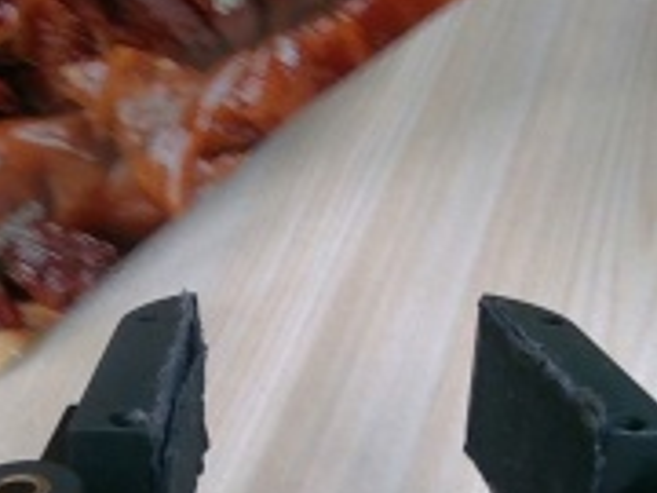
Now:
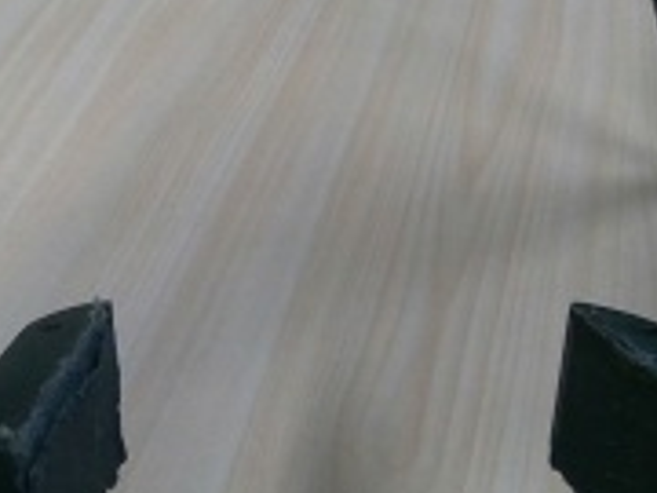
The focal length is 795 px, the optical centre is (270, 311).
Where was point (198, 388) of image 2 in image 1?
[334, 482]
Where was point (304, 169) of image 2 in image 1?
[458, 201]
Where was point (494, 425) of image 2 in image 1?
out of view
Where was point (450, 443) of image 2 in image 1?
out of view
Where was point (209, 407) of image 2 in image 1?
out of view
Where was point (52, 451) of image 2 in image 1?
on the gripper
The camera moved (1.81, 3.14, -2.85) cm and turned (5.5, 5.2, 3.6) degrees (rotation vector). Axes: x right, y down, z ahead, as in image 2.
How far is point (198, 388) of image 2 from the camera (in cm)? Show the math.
Match in image 1: (334, 482)
Lens distortion: small
Without the rotation = (334, 482) rotated by (-5.5, -5.2, -3.6) degrees = (276, 561)
Shift in y = 561 - 388 = 173 px
Pixels from centre = 561 - 311 = 250 px
Depth = (focal length * move down - pixels from centre * move ahead) / shift = (795 * 3.14 - 250 * (-2.85)) / 173 = (2496.3 - (-712.5)) / 173 = 3208.8 / 173 = 18.5 cm
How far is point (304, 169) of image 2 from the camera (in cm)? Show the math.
Match in image 1: (458, 201)
Lens distortion: small
Without the rotation = (458, 201) rotated by (-5.5, -5.2, -3.6) degrees = (377, 270)
Shift in y = 270 - 169 = 101 px
Pixels from centre = 270 - 311 = -41 px
Depth = (focal length * move down - pixels from centre * move ahead) / shift = (795 * 3.14 - (-41) * (-2.85)) / 101 = (2496.3 - 116.85) / 101 = 2379.45 / 101 = 23.6 cm
